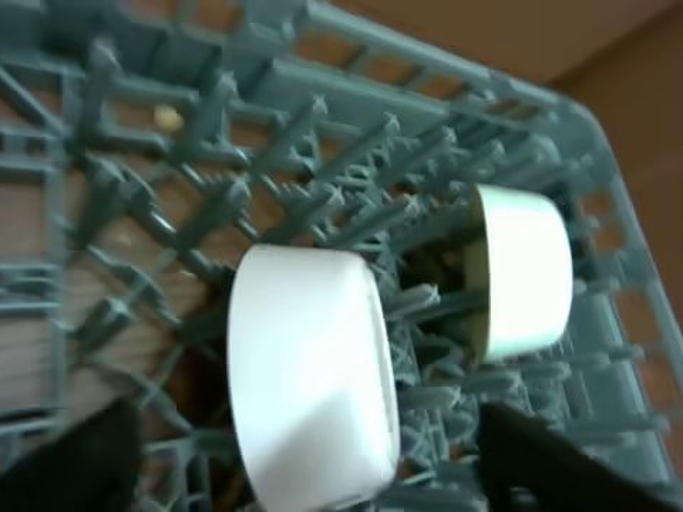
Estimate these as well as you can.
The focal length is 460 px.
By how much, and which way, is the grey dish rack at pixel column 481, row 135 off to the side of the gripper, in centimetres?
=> right: 15.0
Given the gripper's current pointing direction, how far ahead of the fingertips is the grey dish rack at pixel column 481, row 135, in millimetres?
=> 342
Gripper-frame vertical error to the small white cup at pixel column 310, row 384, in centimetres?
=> down: 3.5
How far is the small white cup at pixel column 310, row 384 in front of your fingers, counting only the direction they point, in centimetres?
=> 5.4
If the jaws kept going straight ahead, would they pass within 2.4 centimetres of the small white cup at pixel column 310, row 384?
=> no
